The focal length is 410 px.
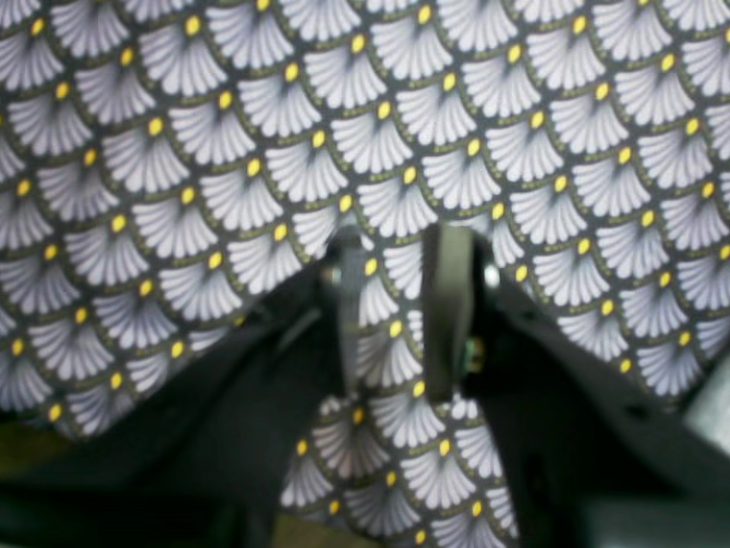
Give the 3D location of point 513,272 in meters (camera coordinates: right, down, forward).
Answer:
(0.061, -0.001, 0.165)

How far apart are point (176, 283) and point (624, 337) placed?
7.23 inches

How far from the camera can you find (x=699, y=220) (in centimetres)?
16.0

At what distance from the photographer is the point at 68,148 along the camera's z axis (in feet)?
0.550

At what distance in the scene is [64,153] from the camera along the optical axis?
0.550ft

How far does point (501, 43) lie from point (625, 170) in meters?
0.072

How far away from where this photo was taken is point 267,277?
0.169m

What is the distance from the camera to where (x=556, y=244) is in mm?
164

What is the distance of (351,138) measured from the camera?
165mm

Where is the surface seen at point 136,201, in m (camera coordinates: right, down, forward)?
(-0.088, -0.028, 0.168)

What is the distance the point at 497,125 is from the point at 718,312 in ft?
0.403

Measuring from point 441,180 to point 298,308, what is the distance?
9.9 centimetres

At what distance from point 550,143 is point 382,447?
143mm

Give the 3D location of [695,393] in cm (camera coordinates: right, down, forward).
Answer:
(14.0, 5.1, 16.2)

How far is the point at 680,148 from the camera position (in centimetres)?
15.9

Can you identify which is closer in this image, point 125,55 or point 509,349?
point 509,349

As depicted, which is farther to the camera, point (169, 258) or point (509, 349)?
point (169, 258)

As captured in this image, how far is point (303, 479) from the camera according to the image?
0.563ft

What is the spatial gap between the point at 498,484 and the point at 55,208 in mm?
211

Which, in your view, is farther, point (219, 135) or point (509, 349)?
point (219, 135)

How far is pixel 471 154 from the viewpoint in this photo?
0.163 m
